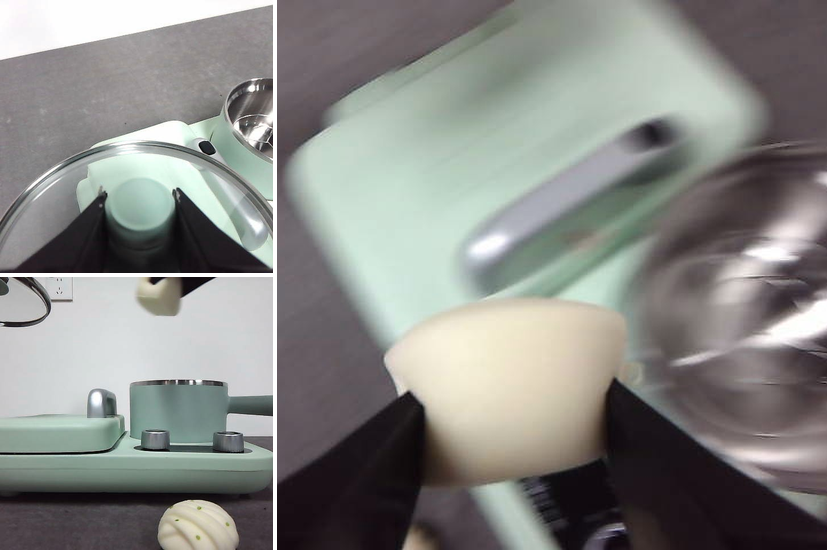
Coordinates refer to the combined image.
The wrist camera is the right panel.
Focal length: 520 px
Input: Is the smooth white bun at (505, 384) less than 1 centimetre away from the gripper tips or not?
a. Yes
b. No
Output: b. No
